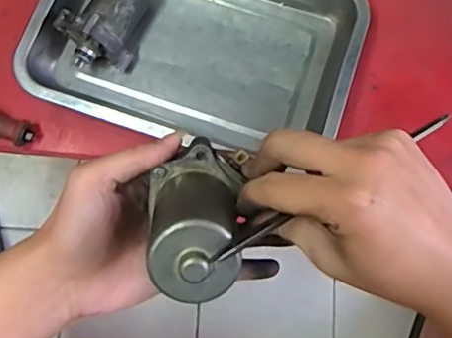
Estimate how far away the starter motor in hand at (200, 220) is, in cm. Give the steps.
Opposite edges: (196, 137), (193, 304)
True size ~ 9.6 cm
Size in pixels = sqrt((196 - 193)**2 + (304 - 137)**2) = 167 px
Focal length ~ 560 px
Distance = focal length * true size / size in pixels = 560 * 9.6 / 167 = 32.2 cm
